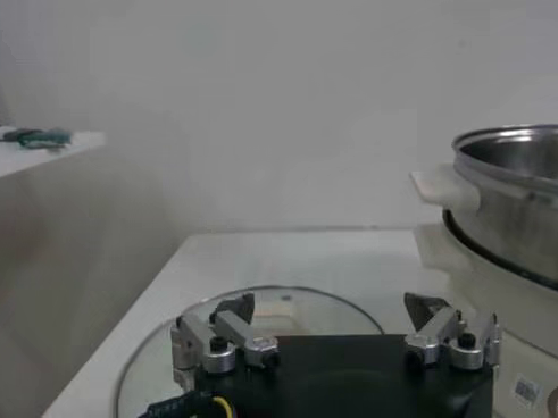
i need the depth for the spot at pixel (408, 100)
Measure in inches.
About 24.3 inches from the camera.
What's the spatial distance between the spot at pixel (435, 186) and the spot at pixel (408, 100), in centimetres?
They're about 36.3 centimetres apart.
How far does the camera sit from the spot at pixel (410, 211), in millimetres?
I'd say 689 millimetres.
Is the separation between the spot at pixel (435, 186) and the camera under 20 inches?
yes
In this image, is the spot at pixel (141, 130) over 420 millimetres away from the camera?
yes
